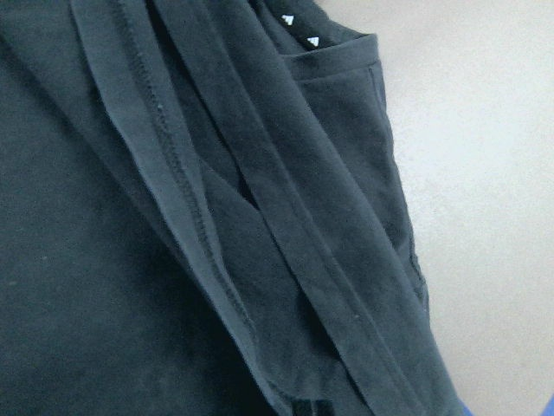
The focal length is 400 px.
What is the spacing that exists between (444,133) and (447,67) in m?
0.047

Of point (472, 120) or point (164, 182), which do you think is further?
point (472, 120)

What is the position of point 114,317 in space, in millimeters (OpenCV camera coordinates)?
(-71, 48, 175)

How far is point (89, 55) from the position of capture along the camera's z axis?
178 mm

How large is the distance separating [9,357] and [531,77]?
13.87 inches

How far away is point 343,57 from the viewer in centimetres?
22.1

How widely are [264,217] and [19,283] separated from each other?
4.32 inches

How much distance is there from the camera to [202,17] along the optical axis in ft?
0.651

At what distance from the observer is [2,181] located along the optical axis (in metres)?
0.170

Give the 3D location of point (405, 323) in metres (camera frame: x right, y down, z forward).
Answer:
(0.063, 0.058, 0.197)

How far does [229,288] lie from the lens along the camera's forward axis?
0.569 ft

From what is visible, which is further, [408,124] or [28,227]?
[408,124]

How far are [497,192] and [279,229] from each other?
156 mm

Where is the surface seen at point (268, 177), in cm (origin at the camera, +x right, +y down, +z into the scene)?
(-0.5, -1.5, 20.1)

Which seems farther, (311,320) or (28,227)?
(311,320)

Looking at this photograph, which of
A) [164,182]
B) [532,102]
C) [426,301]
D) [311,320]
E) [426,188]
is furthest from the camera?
[532,102]

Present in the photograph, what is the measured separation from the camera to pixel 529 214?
0.868 feet

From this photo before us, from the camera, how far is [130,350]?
0.174 meters

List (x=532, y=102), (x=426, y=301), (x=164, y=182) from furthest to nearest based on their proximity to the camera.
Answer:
1. (x=532, y=102)
2. (x=426, y=301)
3. (x=164, y=182)

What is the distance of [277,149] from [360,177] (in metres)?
0.050

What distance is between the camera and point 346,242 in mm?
197

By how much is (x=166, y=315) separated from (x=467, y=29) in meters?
0.267

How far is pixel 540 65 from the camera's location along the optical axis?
0.959 ft
